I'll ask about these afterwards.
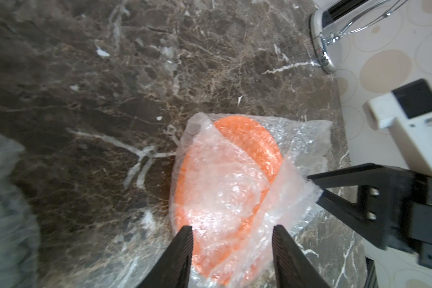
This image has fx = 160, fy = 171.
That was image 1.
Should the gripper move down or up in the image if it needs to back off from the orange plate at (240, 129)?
down
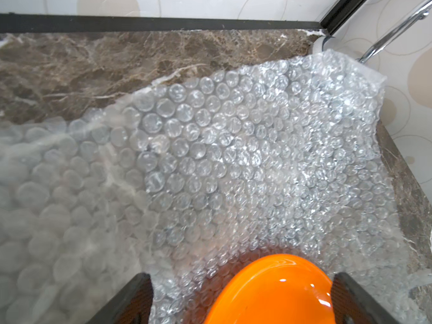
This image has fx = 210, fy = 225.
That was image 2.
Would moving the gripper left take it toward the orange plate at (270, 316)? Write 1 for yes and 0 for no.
0
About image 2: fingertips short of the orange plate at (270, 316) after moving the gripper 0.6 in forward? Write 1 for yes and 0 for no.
1
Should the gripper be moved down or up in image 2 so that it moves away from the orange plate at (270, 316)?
up
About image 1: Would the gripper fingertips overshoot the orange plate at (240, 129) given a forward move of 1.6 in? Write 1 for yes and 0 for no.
0
